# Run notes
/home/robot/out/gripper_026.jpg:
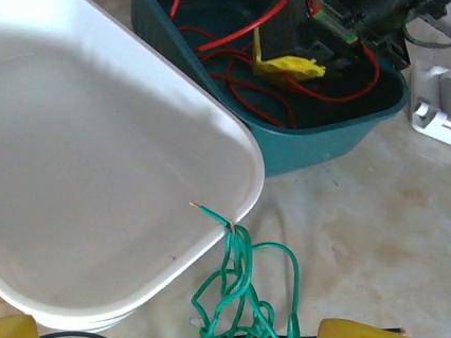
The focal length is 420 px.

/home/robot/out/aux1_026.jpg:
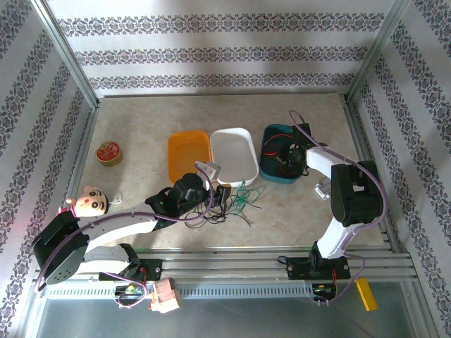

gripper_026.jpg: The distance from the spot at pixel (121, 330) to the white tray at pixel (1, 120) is 17 cm.
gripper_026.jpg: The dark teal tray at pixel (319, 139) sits 28 cm from the camera.
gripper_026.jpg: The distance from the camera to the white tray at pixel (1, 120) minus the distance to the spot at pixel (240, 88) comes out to -9 cm.
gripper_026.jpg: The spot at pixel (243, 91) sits 37 cm from the camera.
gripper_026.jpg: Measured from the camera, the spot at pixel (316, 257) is 29 cm away.
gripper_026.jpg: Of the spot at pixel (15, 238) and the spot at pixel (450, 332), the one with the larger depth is the spot at pixel (450, 332).
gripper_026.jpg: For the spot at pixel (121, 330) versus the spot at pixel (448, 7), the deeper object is the spot at pixel (448, 7).
